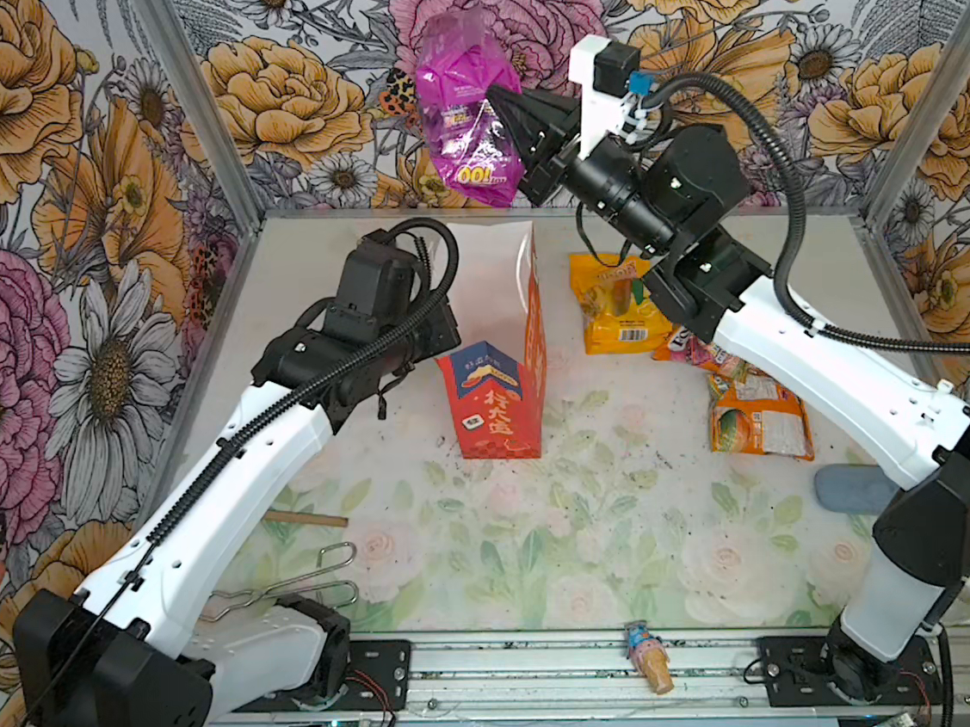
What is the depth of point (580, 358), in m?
1.041
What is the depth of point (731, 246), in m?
0.556
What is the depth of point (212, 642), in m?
0.520
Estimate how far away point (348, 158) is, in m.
1.182
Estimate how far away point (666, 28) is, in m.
0.999
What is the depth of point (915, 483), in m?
0.464
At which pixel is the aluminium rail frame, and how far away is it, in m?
(682, 700), 0.748 m
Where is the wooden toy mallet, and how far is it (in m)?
(274, 515), 0.874 m
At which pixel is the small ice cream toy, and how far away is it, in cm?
(650, 656), 74.4 cm
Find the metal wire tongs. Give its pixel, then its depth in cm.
(272, 590), 81.4 cm
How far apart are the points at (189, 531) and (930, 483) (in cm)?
49.3
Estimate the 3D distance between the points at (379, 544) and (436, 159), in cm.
53.5
